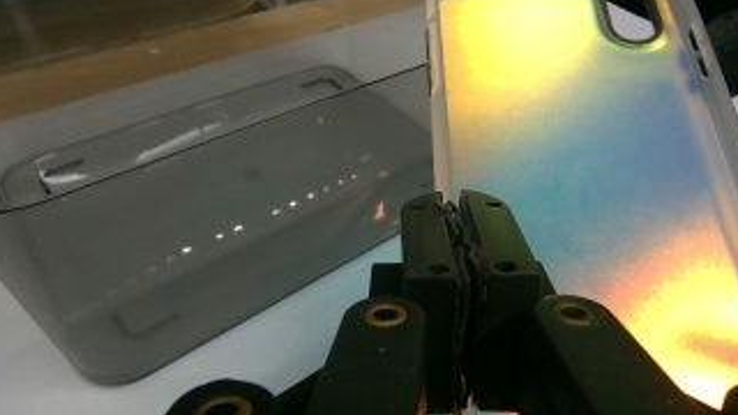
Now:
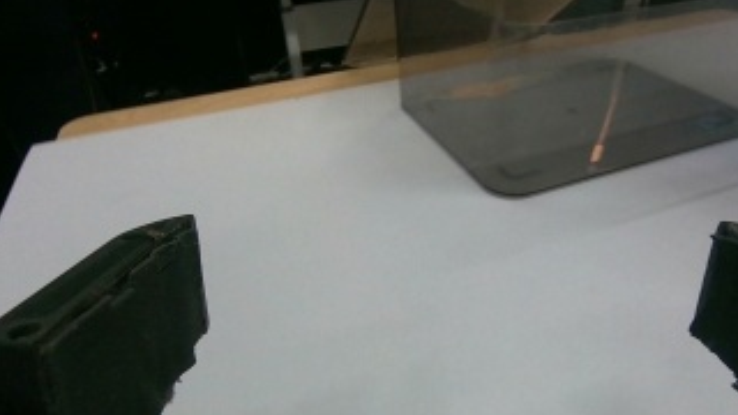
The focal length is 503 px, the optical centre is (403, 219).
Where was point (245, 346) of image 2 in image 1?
out of view
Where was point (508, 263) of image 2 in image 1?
out of view
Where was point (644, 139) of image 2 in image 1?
[313, 255]
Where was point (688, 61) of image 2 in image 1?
[345, 164]
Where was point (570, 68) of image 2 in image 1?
[129, 237]
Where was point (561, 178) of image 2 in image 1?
[194, 339]
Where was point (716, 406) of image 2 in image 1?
out of view
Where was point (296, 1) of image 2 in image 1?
out of view
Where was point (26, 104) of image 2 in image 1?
out of view
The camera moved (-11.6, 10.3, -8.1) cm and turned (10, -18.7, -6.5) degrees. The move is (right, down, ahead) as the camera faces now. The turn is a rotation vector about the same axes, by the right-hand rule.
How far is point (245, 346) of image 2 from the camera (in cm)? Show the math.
In image 1: out of view, so can't triangulate
Estimated depth: about 20.9 cm
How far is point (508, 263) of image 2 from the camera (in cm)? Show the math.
In image 1: out of view, so can't triangulate
Estimated depth: about 24.4 cm
